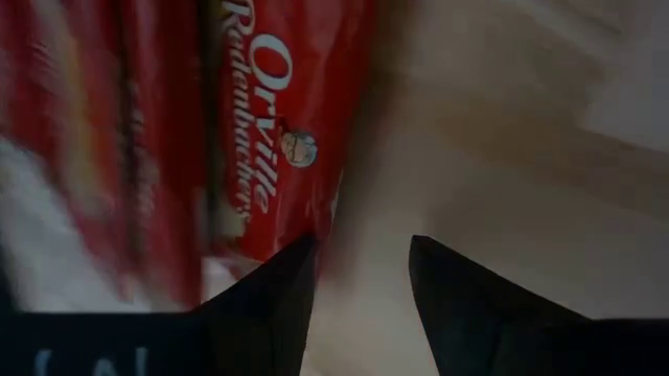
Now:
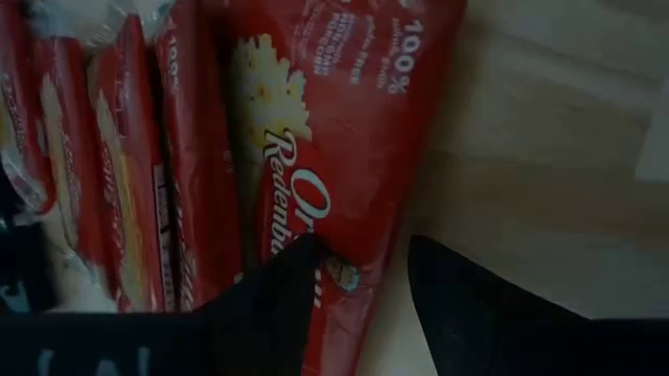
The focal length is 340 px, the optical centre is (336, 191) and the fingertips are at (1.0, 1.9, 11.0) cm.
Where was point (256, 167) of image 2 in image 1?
[213, 51]
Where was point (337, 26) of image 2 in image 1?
out of view
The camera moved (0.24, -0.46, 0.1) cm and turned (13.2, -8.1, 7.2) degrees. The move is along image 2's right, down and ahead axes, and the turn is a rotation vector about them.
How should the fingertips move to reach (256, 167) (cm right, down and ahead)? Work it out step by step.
In image 1: (213, 51)
Lens distortion: small, but the shift is too small to rely on once the turn is undone
Estimated depth ≈ 12.2 cm
Right of the camera = (x - centre x) × depth / focal length = (256 - 336) × 12.2 / 340 = -2.9 cm
Down from the camera = (y - centre y) × depth / focal length = (167 - 191) × 12.2 / 340 = -0.9 cm
Offset = (right, down, depth) - fingertips = (-2.9, -0.9, 12.2) - (1.0, 1.9, 11.0) = (-3.9, -2.8, 1.2) cm
Between the fingers? no
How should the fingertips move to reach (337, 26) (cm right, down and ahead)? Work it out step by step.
In image 1: out of view, so can't triangulate
Estimated depth ≈ 9.0 cm
Right of the camera = (x - centre x) × depth / focal length = (337 - 336) × 9.0 / 340 = 0.0 cm
Down from the camera = (y - centre y) × depth / focal length = (26 - 191) × 9.0 / 340 = -4.4 cm
Offset = (right, down, depth) - fingertips = (0.0, -4.4, 9.0) - (1.0, 1.9, 11.0) = (-1.0, -6.3, -2.0) cm
Between the fingers? no
